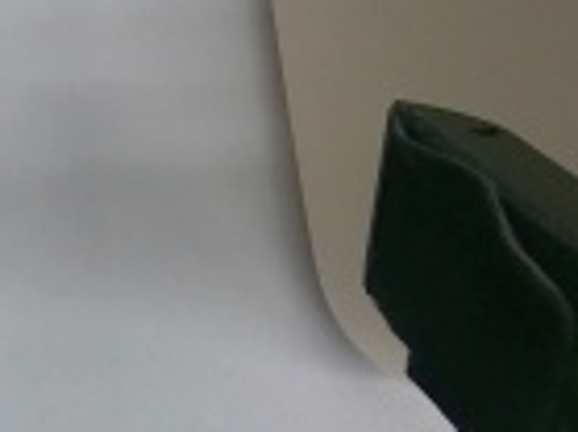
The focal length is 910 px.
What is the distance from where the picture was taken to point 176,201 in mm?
208

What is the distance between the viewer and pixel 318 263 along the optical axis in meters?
0.21

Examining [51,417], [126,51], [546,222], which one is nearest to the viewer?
[546,222]

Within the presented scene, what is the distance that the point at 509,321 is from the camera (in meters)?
0.09

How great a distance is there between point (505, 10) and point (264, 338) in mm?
106

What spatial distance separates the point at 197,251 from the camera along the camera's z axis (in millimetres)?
207

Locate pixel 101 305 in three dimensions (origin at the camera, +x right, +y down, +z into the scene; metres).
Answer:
(-0.041, 0.020, 0.197)

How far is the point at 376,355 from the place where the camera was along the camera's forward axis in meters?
0.21

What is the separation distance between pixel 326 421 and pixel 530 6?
119 millimetres

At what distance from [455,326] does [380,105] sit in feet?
0.44

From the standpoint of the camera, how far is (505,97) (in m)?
0.24

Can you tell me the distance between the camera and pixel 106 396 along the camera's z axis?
193mm

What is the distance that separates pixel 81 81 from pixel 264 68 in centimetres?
4.5

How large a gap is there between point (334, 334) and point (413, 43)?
7.5cm

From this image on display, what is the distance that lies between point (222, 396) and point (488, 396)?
11.6 centimetres

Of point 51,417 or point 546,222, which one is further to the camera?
point 51,417

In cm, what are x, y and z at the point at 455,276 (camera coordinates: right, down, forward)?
(1.6, 0.6, 9.9)

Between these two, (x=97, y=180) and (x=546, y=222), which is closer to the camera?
(x=546, y=222)

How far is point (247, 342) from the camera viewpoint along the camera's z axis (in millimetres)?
208

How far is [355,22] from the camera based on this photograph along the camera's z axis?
0.23m

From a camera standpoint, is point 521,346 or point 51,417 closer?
point 521,346

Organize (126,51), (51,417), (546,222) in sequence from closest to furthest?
(546,222) → (51,417) → (126,51)

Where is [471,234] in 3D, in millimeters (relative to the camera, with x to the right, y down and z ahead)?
(17, 2, 96)
